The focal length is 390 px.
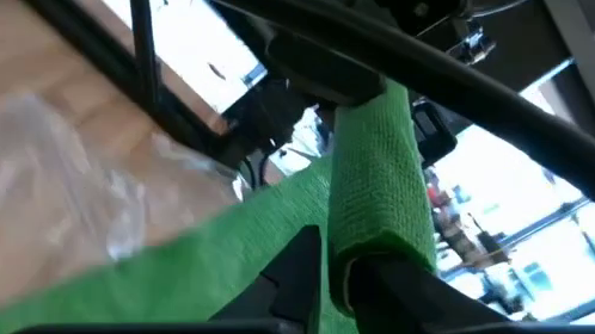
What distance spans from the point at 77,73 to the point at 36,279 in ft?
0.930

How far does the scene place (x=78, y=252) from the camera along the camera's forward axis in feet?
1.083

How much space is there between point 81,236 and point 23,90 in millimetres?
172

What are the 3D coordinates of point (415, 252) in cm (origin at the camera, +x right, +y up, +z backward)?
(2.6, -1.9, -8.5)

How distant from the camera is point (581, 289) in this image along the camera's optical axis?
3.409 meters

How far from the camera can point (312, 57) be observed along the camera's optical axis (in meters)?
0.178

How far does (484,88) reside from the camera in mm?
74

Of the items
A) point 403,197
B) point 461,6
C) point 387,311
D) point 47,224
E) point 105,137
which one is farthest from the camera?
point 105,137

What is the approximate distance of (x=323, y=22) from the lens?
0.252 feet

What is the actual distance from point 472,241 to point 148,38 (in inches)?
89.77

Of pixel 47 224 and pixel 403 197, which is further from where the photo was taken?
pixel 47 224

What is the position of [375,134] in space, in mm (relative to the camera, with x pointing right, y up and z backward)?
(25, 10, -124)

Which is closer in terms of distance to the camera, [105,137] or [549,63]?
[105,137]

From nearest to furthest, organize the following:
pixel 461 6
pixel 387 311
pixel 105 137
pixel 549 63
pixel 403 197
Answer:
pixel 387 311 → pixel 403 197 → pixel 461 6 → pixel 105 137 → pixel 549 63

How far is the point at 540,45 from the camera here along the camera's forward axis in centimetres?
324.5

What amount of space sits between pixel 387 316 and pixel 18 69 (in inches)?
18.58

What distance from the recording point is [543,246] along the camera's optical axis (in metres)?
3.480

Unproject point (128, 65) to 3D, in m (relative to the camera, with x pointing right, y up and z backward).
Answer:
(-0.237, 0.143, -0.545)

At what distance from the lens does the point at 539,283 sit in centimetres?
350.2

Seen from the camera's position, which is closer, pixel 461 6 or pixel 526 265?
pixel 461 6

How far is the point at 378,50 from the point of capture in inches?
3.02

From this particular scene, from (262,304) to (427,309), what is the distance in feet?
0.088

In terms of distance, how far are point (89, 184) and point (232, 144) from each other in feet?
0.756
